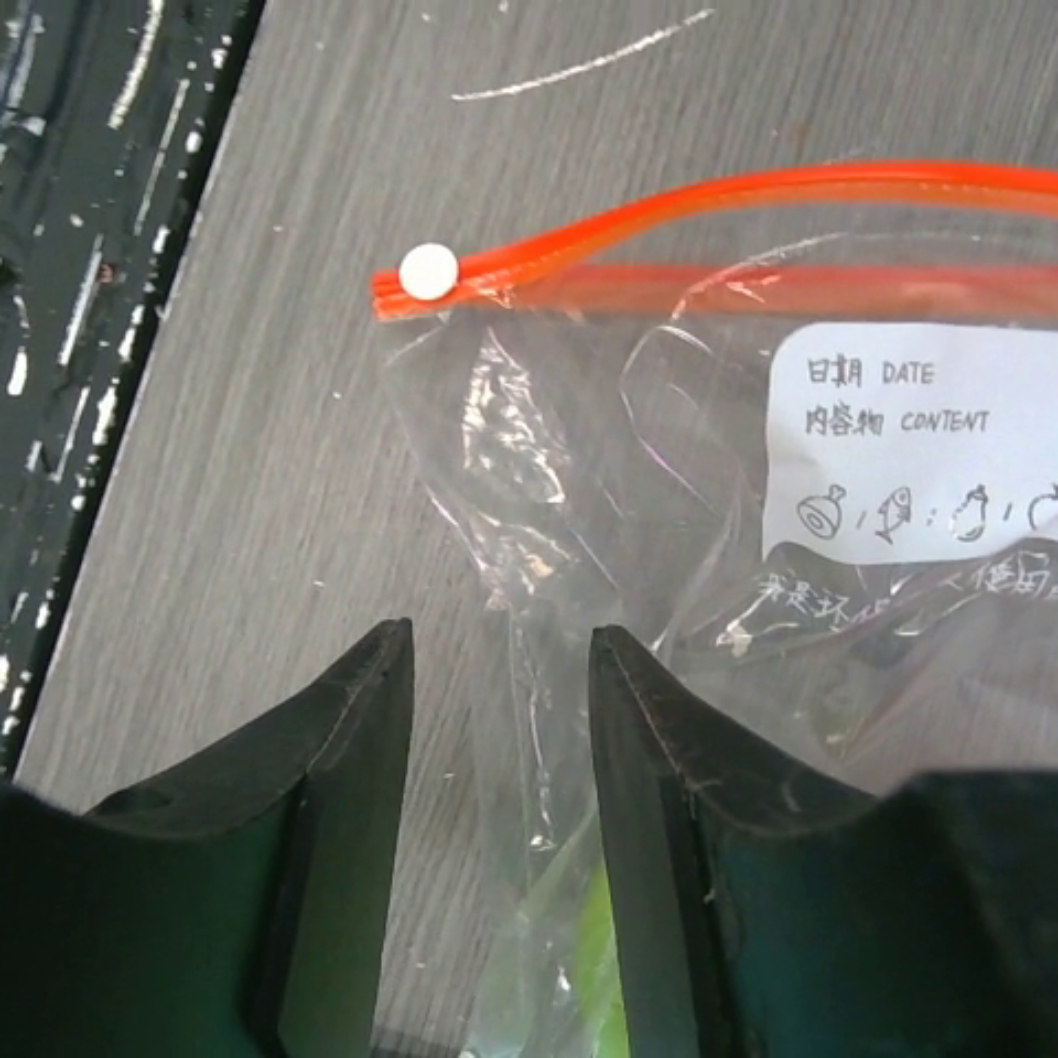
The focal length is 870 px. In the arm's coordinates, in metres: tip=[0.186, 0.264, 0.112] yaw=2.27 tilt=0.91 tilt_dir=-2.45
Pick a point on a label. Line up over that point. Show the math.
Label: at (926, 441)
Spot straight below the gripper: (503, 612)
Offset right in the picture ≈ 0.093 m
Offset up in the picture ≈ 0.039 m
Picture right, in the arm's axes = (cos(yaw), sin(yaw)) = (cos(2.27), sin(2.27)) = (-0.644, 0.765)
Picture up, in the arm's axes = (-sin(yaw), cos(yaw)) = (-0.765, -0.644)
Move = offset right × picture right + offset up × picture up = 0.093 × (-0.644, 0.765) + 0.039 × (-0.765, -0.644) = (-0.090, 0.046) m
Target = tip + move = (0.186, 0.264) + (-0.090, 0.046) = (0.096, 0.310) m
Distance to move = √((-0.090)² + 0.046²) = 0.101 m
Lined up before moving (within 0.02 m)? 0.101 ≥ 0.02, so no
